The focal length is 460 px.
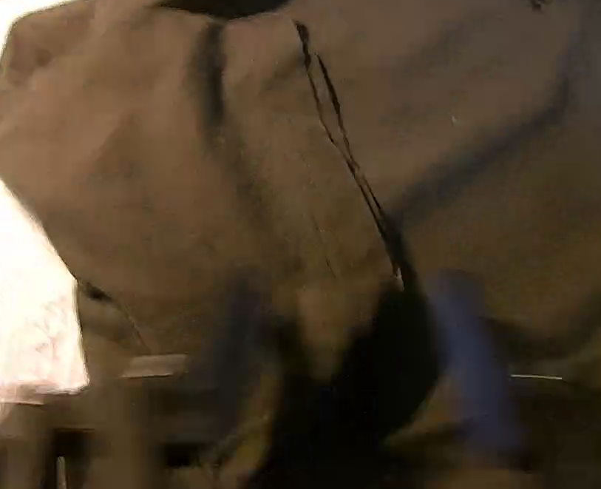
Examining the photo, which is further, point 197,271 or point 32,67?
point 32,67

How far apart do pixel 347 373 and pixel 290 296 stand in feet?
0.10

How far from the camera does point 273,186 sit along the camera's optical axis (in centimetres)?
16.3

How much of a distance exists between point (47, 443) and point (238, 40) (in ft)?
0.61

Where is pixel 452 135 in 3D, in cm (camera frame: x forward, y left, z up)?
(17.0, -6.1, 4.3)

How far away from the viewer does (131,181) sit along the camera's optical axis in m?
0.15

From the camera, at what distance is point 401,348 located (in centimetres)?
13.8

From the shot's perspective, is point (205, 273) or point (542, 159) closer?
point (205, 273)

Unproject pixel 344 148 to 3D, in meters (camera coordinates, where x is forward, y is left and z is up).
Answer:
(0.171, -0.017, 0.037)

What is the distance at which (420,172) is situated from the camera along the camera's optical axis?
164 millimetres

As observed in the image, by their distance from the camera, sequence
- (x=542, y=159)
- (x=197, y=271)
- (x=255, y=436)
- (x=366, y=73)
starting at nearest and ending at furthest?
1. (x=255, y=436)
2. (x=197, y=271)
3. (x=542, y=159)
4. (x=366, y=73)

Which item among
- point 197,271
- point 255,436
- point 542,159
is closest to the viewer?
point 255,436

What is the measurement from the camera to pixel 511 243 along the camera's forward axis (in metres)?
0.15

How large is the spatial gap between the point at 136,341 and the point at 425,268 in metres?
0.10

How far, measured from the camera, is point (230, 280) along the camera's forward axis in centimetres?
14.0

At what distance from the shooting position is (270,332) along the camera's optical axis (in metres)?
0.14

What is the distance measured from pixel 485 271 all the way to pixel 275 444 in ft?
0.29

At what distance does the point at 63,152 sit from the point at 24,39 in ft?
0.31

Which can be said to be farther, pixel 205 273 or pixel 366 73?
pixel 366 73

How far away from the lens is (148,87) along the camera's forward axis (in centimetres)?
17.5

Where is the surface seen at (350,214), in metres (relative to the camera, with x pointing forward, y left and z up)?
(0.157, -0.017, 0.010)

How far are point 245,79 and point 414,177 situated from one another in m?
0.09

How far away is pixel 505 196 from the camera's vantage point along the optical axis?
0.521 ft
